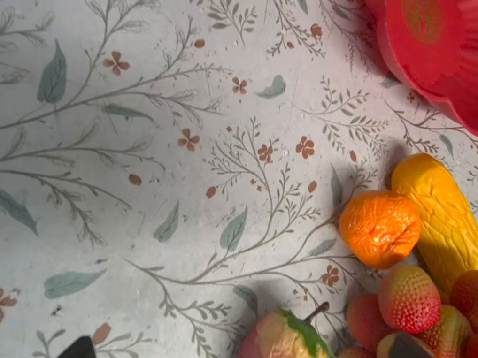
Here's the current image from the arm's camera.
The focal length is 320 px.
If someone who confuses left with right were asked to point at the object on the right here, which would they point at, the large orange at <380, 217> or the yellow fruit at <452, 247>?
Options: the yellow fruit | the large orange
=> the large orange
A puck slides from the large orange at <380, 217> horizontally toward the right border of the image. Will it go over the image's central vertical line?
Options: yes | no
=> no
